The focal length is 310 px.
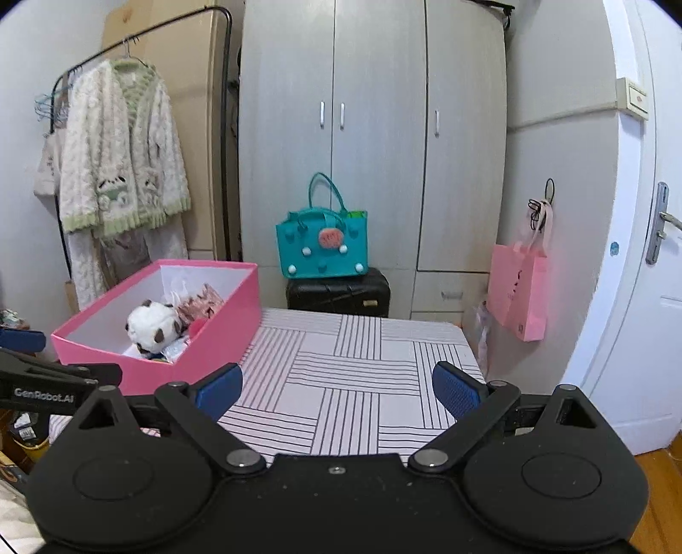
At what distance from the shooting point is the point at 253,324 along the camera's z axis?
51.1 centimetres

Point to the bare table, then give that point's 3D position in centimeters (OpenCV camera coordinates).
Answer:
(362, 370), at (3.8, 10.8, 45.0)

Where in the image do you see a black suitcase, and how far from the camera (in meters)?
(338,293), 1.059 meters

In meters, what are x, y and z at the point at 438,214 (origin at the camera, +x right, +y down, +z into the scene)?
(0.402, -0.317, 1.176)

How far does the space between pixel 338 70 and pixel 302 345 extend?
1.013 meters

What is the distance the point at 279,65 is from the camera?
93.9 cm

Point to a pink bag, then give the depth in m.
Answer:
(517,285), 0.920 m

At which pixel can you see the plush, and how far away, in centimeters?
(151, 326), 38.6 centimeters

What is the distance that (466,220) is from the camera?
1.183m

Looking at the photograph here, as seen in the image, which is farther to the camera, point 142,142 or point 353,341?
point 142,142

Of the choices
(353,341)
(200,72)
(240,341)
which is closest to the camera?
(240,341)

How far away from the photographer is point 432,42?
2.911ft

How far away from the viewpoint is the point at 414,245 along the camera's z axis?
122.9 centimetres

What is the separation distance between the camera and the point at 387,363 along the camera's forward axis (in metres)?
0.465

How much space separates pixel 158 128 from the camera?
95.4 centimetres

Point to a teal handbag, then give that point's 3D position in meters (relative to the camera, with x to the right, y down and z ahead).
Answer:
[322,243], at (-0.044, -0.169, 1.013)

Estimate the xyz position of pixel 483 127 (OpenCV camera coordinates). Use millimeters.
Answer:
(577, -660, 1025)

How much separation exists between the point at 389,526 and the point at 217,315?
348mm

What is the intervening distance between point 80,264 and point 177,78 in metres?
0.880

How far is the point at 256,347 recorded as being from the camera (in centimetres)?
49.0

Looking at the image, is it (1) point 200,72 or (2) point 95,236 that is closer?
(2) point 95,236

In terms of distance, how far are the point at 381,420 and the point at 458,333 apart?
0.269 m
